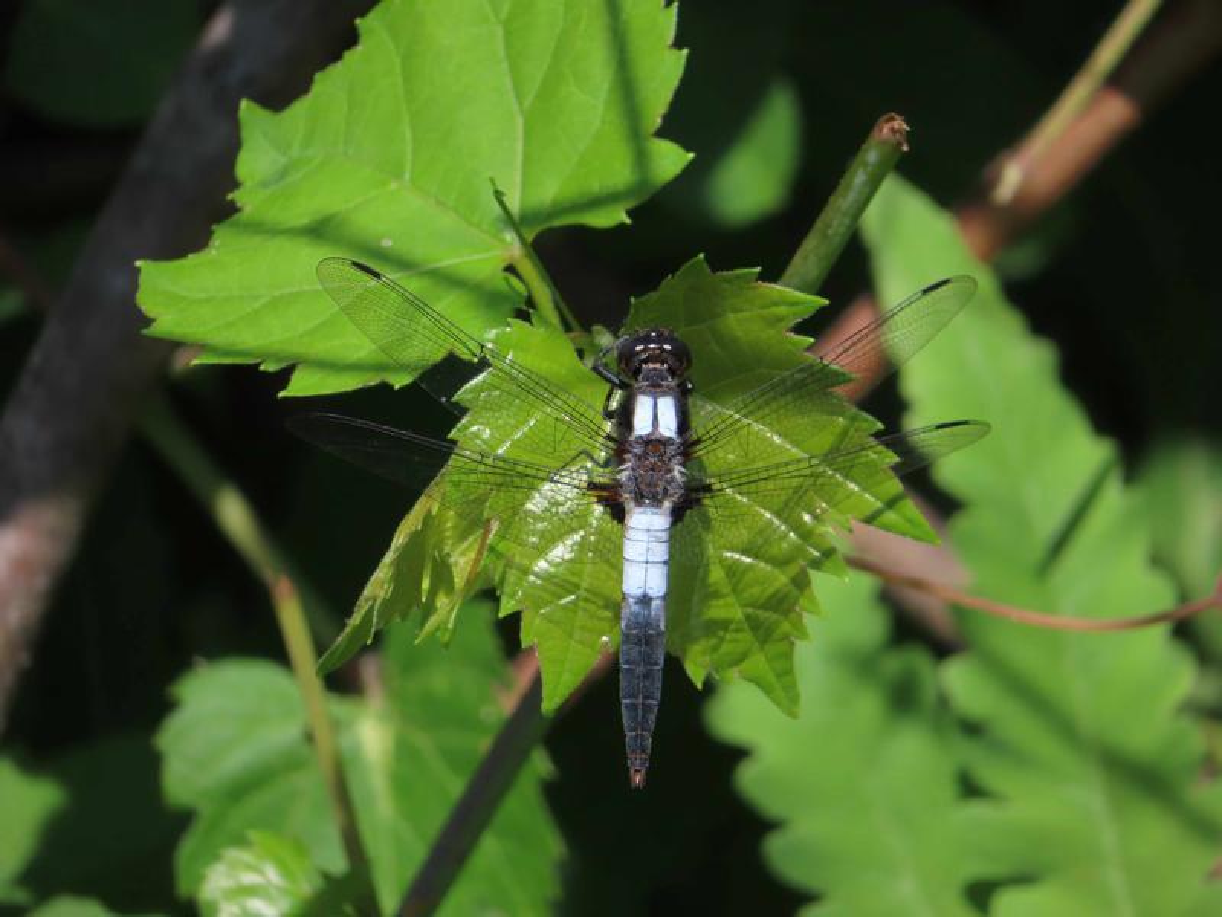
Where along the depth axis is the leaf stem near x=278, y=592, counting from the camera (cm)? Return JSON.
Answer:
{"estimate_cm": 22.2}
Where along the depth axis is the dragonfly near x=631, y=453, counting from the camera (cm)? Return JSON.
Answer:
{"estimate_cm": 20.4}
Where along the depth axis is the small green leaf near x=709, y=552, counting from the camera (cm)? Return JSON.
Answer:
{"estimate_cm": 19.4}
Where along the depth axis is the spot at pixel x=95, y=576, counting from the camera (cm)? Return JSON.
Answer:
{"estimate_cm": 30.3}
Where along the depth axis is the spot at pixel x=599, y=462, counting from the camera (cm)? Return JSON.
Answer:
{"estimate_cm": 20.3}
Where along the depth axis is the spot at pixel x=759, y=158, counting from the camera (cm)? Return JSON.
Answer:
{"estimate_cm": 27.3}
